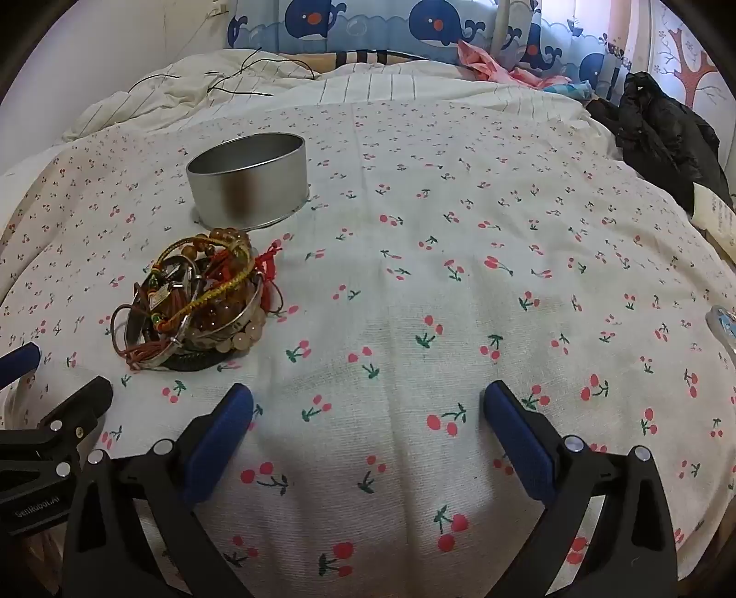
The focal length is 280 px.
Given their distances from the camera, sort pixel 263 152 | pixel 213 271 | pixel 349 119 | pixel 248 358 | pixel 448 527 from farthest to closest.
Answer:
pixel 349 119 → pixel 263 152 → pixel 213 271 → pixel 248 358 → pixel 448 527

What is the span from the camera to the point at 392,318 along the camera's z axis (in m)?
0.121

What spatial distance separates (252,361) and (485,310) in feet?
0.363

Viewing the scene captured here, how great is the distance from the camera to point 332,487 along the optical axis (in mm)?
79

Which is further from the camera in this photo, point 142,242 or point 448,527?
point 142,242

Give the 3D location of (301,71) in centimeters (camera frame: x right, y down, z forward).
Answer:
(-23.3, -81.9, 70.3)

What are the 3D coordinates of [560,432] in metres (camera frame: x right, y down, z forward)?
(0.078, 0.051, 0.089)

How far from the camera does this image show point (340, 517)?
0.072 meters

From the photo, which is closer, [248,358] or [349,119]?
[248,358]

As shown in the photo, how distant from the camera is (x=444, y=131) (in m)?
0.330

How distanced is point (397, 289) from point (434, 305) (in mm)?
19

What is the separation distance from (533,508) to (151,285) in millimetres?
212

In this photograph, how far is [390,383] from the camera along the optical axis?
104 mm

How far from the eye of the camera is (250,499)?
0.075m

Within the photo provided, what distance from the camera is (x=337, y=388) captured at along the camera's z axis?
10.3 centimetres

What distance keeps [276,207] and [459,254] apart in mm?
132

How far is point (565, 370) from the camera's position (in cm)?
10.6
